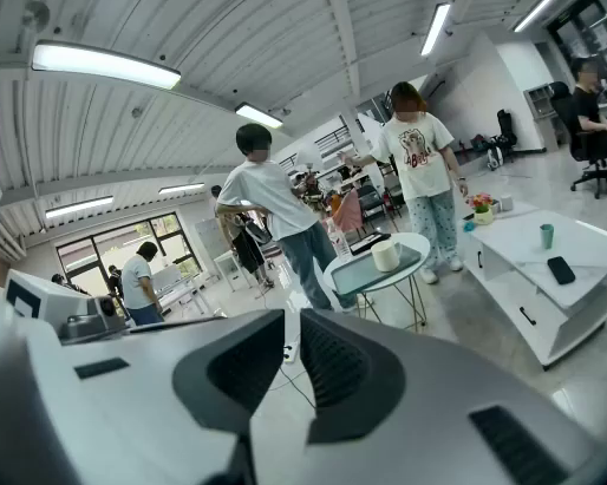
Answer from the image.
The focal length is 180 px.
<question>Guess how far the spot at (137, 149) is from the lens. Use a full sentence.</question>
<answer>Judging by eye, the spot at (137, 149) is 6.0 ft from the camera.</answer>
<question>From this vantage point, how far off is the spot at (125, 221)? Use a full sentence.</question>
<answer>From where the picture was taken, the spot at (125, 221) is about 10.6 ft away.</answer>
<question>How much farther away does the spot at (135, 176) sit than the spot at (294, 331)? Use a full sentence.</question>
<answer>The depth of the spot at (135, 176) minus the depth of the spot at (294, 331) comes out to 2.0 ft.</answer>
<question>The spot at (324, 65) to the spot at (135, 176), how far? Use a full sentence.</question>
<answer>As the crow flies, the spot at (324, 65) to the spot at (135, 176) is 12.3 ft.</answer>
